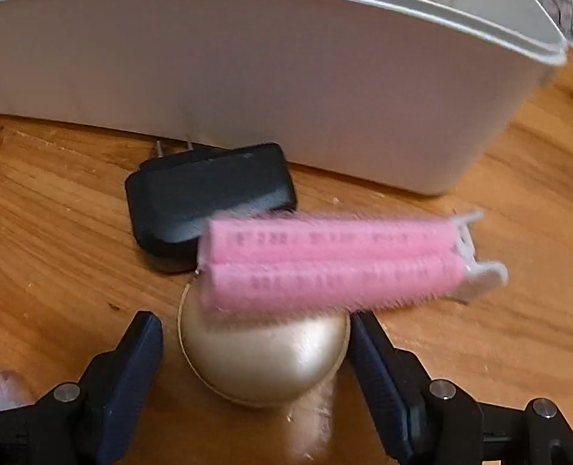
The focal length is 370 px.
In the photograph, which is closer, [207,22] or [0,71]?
[207,22]

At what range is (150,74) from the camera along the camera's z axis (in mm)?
122

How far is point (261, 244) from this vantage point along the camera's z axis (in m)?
0.09

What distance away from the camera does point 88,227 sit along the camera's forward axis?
13.7cm

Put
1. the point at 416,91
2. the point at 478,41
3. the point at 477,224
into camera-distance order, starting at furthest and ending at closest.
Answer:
the point at 477,224 > the point at 416,91 > the point at 478,41

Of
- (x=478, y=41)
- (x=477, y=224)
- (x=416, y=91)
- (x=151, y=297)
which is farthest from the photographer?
(x=477, y=224)

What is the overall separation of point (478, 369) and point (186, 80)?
0.15m

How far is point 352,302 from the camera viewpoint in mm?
102

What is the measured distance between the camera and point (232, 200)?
0.12m

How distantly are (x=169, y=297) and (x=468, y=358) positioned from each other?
11.3cm

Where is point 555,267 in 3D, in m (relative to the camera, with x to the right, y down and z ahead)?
(0.129, 0.017, 0.143)

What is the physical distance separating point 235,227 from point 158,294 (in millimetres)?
54

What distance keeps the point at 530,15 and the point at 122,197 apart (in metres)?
0.18

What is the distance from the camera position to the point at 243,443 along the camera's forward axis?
4.11 inches

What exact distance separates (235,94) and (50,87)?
0.307 ft

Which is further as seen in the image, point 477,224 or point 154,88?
point 477,224

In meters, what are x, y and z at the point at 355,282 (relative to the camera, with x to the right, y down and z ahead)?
(0.019, 0.014, 0.099)

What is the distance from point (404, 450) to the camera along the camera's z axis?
0.07m

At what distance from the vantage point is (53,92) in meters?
0.14

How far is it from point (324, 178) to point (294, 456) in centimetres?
10.9

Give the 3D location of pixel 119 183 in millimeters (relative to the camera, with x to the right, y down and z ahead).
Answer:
(-72, -21, 149)

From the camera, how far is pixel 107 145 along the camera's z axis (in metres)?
0.16
